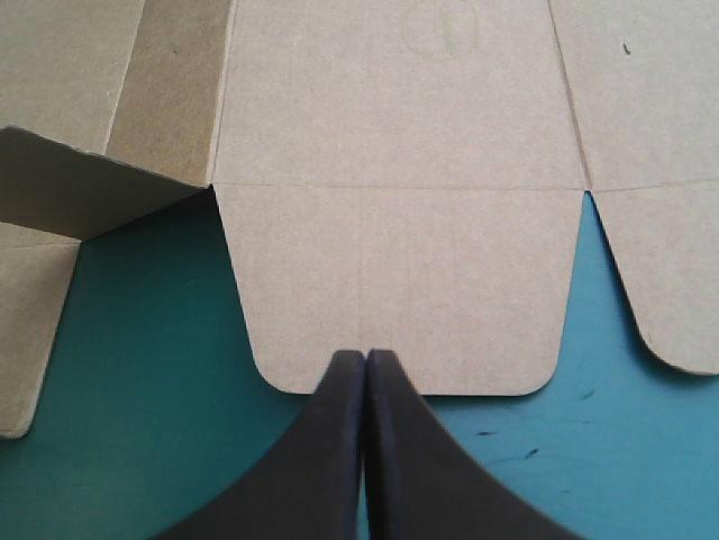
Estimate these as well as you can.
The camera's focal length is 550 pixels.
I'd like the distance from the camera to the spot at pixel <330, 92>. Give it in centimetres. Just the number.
30.4
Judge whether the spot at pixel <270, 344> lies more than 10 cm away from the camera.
Yes
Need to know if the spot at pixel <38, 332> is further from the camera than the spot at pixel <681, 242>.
Yes
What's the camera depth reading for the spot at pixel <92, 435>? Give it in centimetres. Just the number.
25.8
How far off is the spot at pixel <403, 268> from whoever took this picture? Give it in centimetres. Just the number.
25.3
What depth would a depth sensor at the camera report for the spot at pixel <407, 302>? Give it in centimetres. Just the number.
24.5
